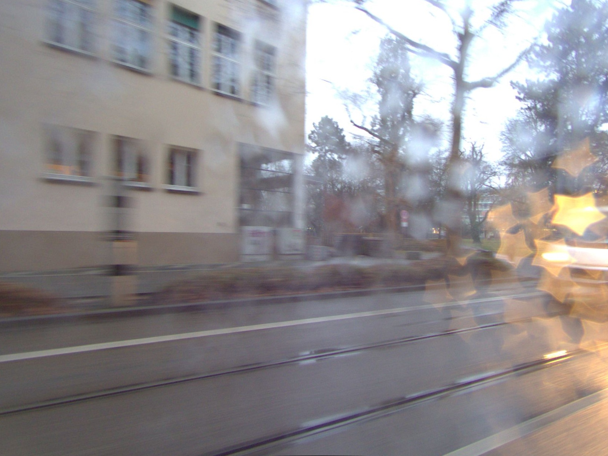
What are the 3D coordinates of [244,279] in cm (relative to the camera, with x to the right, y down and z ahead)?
(-128, 107, 817)

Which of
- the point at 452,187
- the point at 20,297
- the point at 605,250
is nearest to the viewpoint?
the point at 20,297

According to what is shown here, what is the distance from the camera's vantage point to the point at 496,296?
835 centimetres

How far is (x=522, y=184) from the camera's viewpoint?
32008 millimetres

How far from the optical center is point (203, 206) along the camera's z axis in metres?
14.3

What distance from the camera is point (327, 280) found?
9011mm

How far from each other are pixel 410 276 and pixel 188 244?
321 inches

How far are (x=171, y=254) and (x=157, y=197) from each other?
6.52 ft

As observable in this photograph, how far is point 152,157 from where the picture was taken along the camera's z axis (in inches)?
516

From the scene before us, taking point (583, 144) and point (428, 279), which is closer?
point (428, 279)

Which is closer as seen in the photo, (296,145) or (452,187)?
(452,187)

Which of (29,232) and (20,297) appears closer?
(20,297)

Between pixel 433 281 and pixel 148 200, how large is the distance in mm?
9611

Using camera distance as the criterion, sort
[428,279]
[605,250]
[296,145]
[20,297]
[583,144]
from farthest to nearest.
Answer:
[583,144]
[296,145]
[428,279]
[605,250]
[20,297]

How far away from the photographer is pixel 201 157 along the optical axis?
1425 centimetres

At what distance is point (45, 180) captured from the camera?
36.9ft

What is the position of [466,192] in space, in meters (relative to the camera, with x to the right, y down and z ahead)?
(5.01, -1.07, 11.32)

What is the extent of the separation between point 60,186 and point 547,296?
13.2 m

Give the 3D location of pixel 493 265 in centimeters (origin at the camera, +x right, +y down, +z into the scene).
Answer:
(628, 120, 1208)

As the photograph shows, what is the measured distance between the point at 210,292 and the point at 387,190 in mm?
28241

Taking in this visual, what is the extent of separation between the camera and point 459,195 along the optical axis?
11.5m

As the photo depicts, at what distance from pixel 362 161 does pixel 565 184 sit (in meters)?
16.2

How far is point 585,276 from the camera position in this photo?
24.3ft
